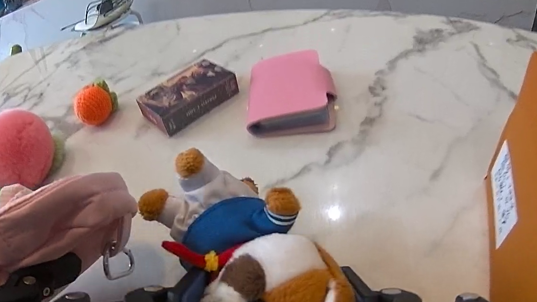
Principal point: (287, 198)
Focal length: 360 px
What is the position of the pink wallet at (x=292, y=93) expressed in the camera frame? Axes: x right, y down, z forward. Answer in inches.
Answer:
(0.6, -3.2, 12.0)
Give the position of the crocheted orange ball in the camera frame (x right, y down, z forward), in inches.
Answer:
(-7.3, -3.5, 13.0)
